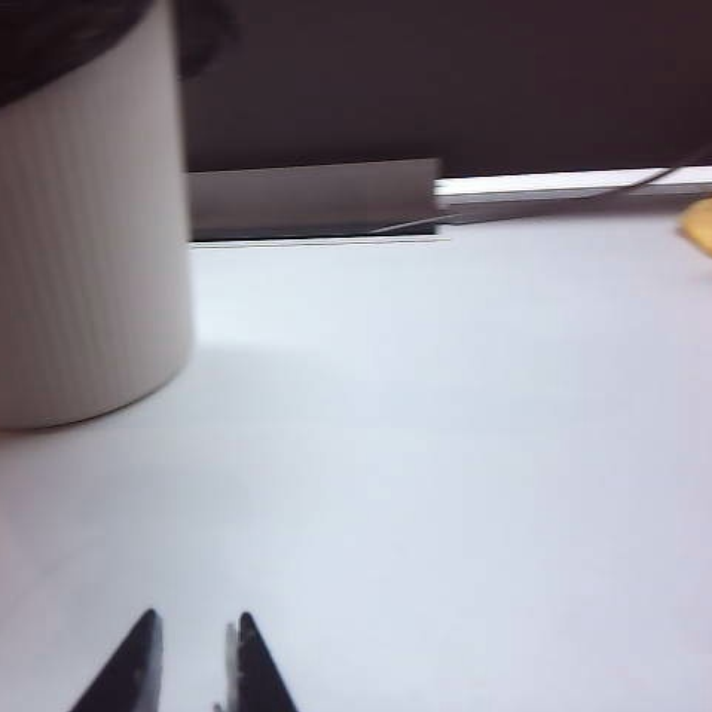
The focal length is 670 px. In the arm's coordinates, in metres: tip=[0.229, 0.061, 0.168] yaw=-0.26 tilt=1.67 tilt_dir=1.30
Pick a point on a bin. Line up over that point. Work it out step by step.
Bin: pixel (33, 253)
Going straight down, the gripper lands: below the picture
Offset right in the picture ≈ -0.124 m
Offset up in the picture ≈ 0.289 m
Picture right, in the arm's axes = (cos(yaw), sin(yaw)) = (cos(-0.26), sin(-0.26)) = (0.966, -0.257)
Picture up, in the arm's axes = (-sin(yaw), cos(yaw)) = (0.257, 0.966)
Move = offset right × picture right + offset up × picture up = -0.124 × (0.966, -0.257) + 0.289 × (0.257, 0.966) = (-0.046, 0.311) m
Goal = tip + move = (0.229, 0.061) + (-0.046, 0.311) = (0.183, 0.372) m
Length of the move = √((-0.046)² + 0.311²) = 0.314 m
Lined up already (within 0.02 m)? 0.314 ≥ 0.02, so no
